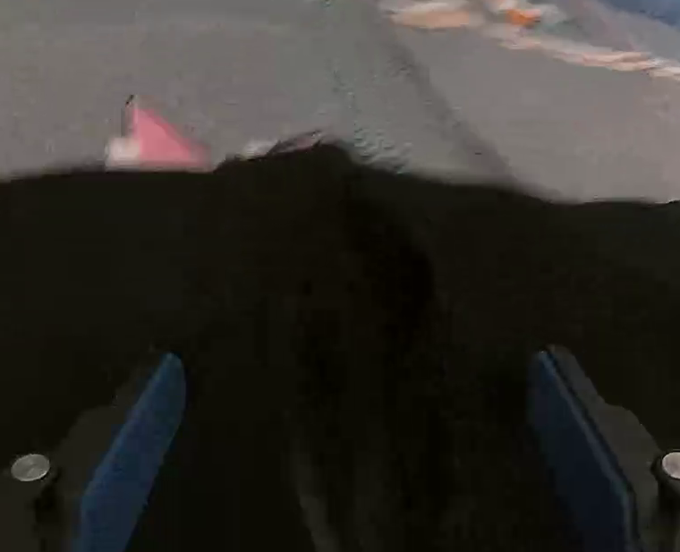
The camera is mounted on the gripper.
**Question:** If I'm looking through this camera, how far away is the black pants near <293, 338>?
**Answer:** Roughly 0.134 m

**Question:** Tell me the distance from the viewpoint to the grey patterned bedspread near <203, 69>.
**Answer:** Roughly 0.199 m

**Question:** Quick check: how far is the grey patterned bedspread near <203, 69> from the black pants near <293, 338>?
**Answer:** Roughly 0.122 m

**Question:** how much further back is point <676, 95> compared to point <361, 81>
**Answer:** Roughly 0.088 m

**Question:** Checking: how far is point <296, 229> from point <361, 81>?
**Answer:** Roughly 0.099 m

